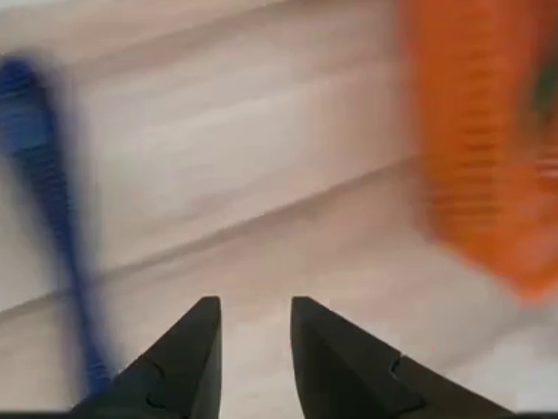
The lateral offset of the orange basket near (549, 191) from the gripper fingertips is 17 cm right.
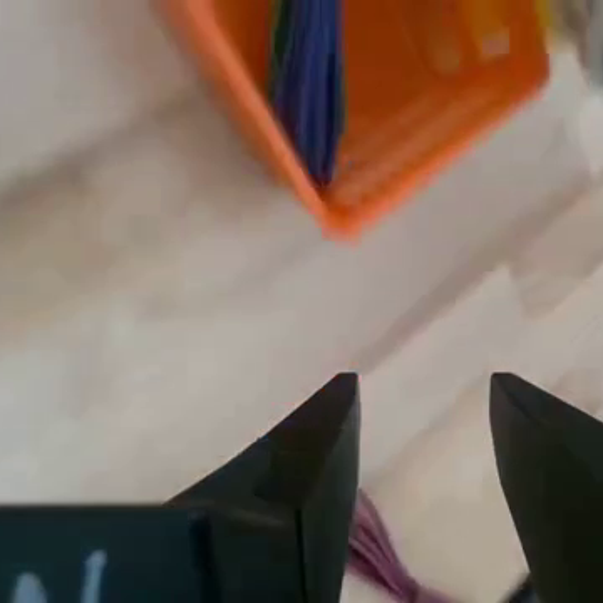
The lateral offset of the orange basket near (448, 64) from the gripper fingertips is 2 cm right.
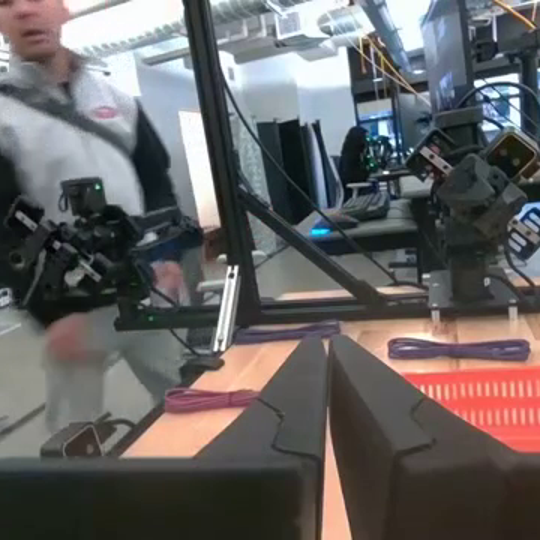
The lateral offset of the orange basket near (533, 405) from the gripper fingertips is 21 cm right.
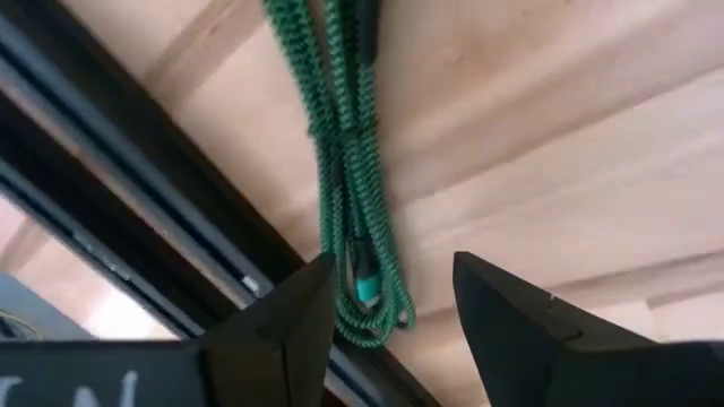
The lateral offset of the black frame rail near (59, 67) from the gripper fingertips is 9 cm left.
